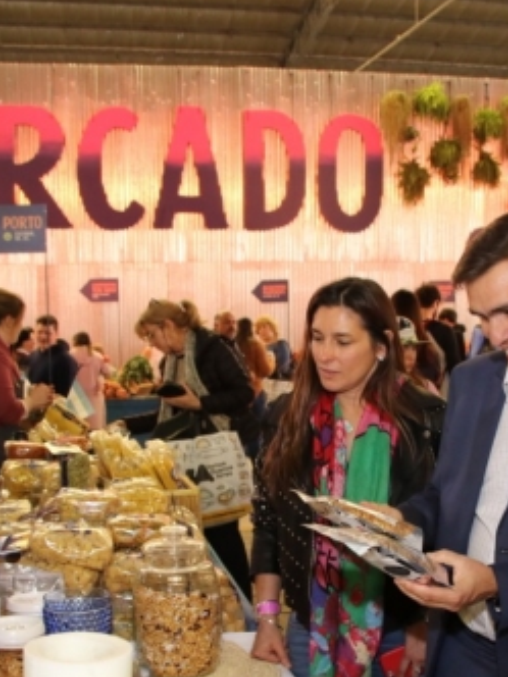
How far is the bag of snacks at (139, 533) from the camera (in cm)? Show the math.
Edges: (107, 524), (173, 522)
True span ≈ 14.9 cm
Apparent span = √((173 - 107)² + (524 - 522)²) = 66 px
Focal length ≈ 1100 px
Distance from the camera = focal length × true span / apparent span = 1100 × 14.9 / 66 = 248.3 cm
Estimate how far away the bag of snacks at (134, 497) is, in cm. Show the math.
Edges: (106, 490), (166, 490)
True span ≈ 15.9 cm
Apparent span = 166 - 106 = 60 px
Distance from the camera = focal length × true span / apparent span = 1100 × 15.9 / 60 = 291.5 cm
